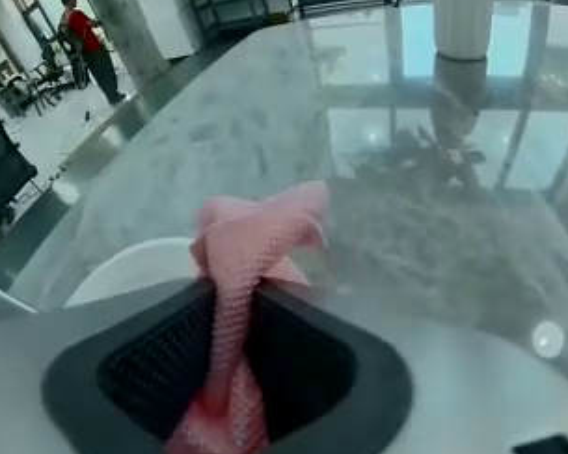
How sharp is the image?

The image is rather soft and blurry, especially in the background.

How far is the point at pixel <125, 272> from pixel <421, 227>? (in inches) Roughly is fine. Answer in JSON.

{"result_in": 7}

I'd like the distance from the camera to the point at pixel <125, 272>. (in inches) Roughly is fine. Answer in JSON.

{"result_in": 7}

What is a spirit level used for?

A spirit level is used to check whether a surface is perfectly horizontal or vertical.

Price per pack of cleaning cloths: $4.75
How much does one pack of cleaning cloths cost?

A pack of cleaning cloths costs $4.75.

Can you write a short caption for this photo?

A gripper holds a pink cloth over a shiny stone-patterned table.

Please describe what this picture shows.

Two dark gripper fingers pinch a textured pink cloth above a glossy, marbled table, with a white round object behind the cloth and a person in a red top in the background.

